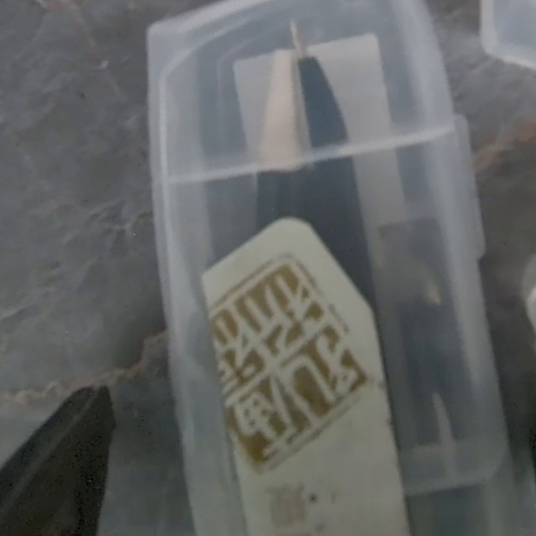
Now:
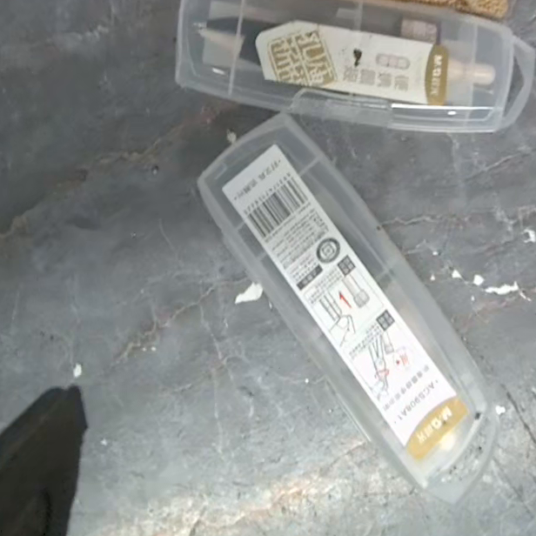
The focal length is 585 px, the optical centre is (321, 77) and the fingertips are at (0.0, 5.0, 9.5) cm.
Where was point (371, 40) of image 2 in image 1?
out of view
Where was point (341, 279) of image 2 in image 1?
out of view
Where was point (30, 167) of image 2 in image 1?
[170, 232]
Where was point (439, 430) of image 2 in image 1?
out of view
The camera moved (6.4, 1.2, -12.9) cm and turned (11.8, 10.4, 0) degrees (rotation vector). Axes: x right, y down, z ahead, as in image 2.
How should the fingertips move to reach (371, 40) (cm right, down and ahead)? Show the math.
Same point in image 1: out of view, so can't triangulate
Depth: about 21.8 cm
Right of the camera = (x - centre x) * depth / focal length = (371 - 321) * 21.8 / 585 = 1.9 cm
Down from the camera = (y - centre y) * depth / focal length = (40 - 77) * 21.8 / 585 = -1.4 cm
Offset = (right, down, depth) - fingertips = (1.9, -1.4, 21.8) - (0.0, 5.0, 9.5) = (1.9, -6.4, 12.3) cm
Between the fingers? no
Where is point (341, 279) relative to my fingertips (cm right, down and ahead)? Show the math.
Same point in image 1: out of view, so can't triangulate
Depth: about 20.5 cm
Right of the camera: about 0.7 cm
Down from the camera: about 6.6 cm
Offset = (right, down, depth) - fingertips = (0.7, 6.6, 20.5) - (0.0, 5.0, 9.5) = (0.7, 1.6, 11.0) cm
Between the fingers? no
